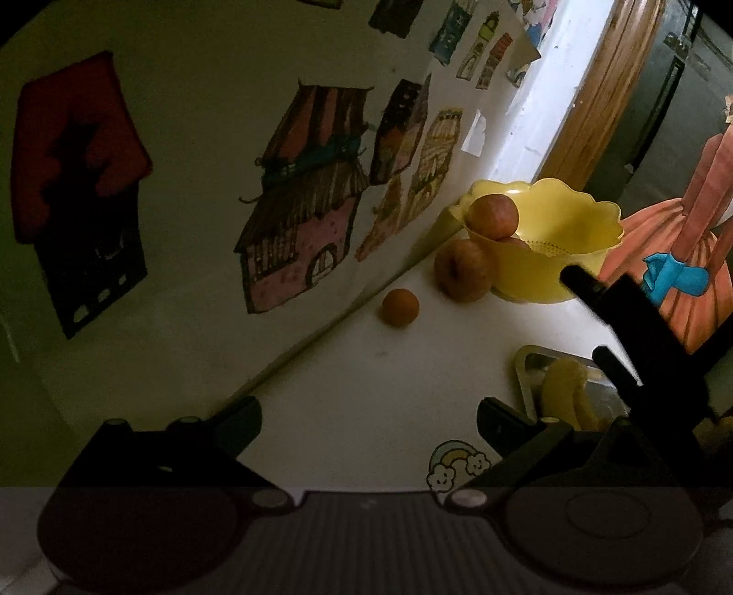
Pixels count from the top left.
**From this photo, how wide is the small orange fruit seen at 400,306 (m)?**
~0.034 metres

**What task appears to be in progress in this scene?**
The gripper appears to be engaged in a task of handling or sorting fruit.

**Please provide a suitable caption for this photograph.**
A robotic gripper is positioned over a white surface with fruit, beside a wall decorated with pictures of houses.

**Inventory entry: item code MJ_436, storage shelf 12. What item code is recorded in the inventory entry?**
The recorded item code is MJ_436.

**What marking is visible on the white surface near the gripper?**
A small rainbow with a cloud at each end is visible on the white surface.

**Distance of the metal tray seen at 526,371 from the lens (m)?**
~0.313 metres

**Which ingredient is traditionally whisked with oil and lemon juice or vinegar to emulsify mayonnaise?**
Egg yolk

